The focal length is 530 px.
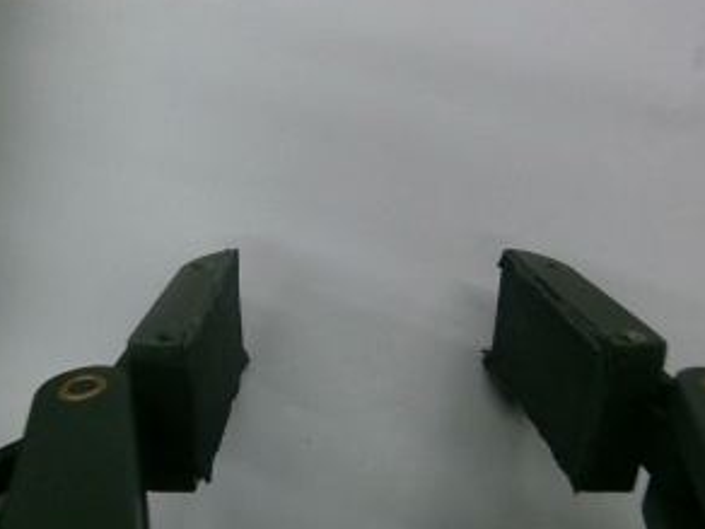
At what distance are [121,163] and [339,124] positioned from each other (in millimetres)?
58

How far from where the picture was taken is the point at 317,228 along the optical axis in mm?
128

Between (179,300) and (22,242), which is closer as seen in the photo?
(179,300)

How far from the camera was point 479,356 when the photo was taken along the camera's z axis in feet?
0.381

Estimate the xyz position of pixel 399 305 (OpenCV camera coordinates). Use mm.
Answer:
(11, 9, 120)

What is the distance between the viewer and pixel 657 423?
6.7cm

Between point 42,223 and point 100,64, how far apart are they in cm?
5.1

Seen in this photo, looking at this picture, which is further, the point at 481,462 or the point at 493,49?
the point at 493,49

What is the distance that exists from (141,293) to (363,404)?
58 millimetres

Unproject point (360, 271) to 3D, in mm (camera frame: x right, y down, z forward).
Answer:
(2, 2, 123)

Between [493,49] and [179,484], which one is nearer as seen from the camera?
[179,484]

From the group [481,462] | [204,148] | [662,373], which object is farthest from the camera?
[204,148]

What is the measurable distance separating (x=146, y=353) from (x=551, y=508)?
0.085m

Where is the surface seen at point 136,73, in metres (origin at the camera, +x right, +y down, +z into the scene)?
(-0.061, -0.054, 0.145)

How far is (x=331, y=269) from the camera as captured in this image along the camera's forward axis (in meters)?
0.124

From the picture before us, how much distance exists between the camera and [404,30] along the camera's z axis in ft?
0.486

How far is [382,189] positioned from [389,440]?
0.059 metres

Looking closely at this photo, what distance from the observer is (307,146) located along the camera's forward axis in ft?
0.446

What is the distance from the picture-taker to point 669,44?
0.468ft

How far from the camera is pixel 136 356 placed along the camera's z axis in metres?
0.066

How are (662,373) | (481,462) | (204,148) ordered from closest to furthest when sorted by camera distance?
(662,373) → (481,462) → (204,148)

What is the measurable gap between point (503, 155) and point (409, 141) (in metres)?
0.024

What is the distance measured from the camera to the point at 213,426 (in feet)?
0.254
